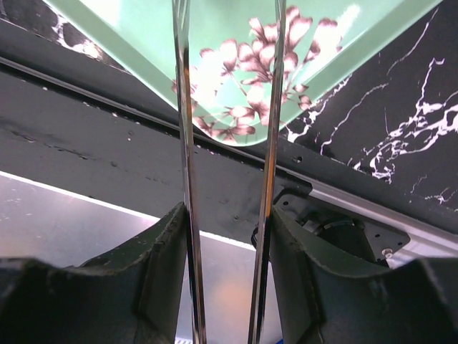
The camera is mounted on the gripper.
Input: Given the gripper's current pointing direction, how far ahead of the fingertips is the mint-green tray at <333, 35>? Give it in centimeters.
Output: 14.4 cm in the pointing direction.
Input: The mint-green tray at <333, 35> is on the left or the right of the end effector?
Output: Going by the photo, right.
